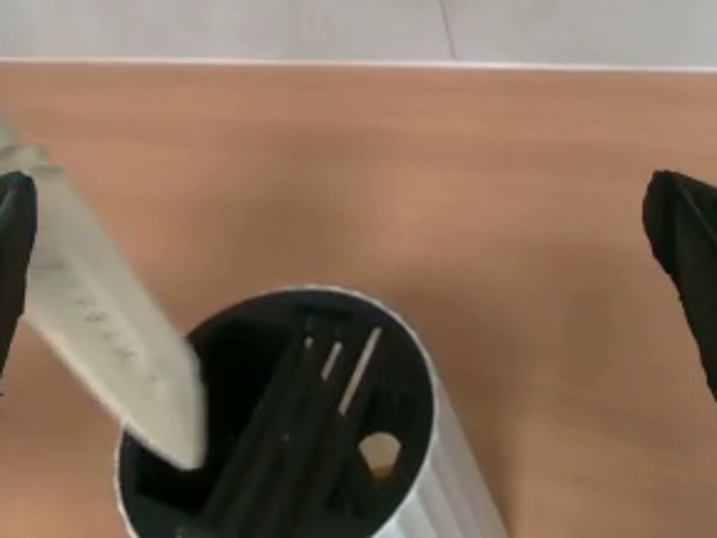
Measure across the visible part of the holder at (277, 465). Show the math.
True size ≈ 16.2 cm
Edges: (115, 465), (476, 465)
Size in the image = 476 - 115 = 361 px
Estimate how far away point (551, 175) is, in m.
0.655
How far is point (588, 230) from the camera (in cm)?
59.7
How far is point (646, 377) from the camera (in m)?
0.496
